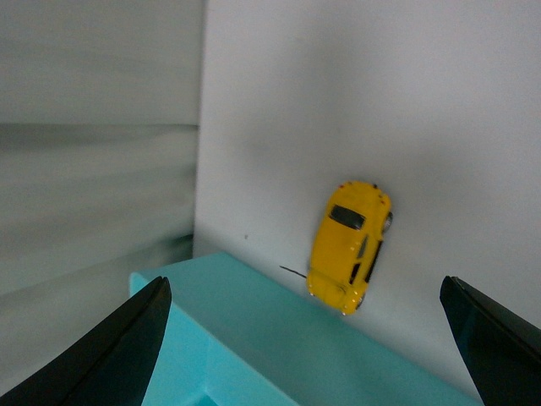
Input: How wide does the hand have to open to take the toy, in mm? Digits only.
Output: 49
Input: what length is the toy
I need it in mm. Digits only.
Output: 103
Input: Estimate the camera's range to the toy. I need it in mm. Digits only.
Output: 237
